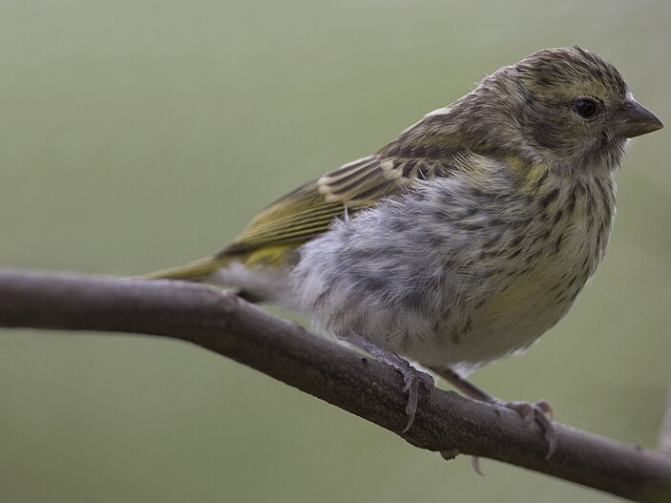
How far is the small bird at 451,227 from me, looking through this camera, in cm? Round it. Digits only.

34

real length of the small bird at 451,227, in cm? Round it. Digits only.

11

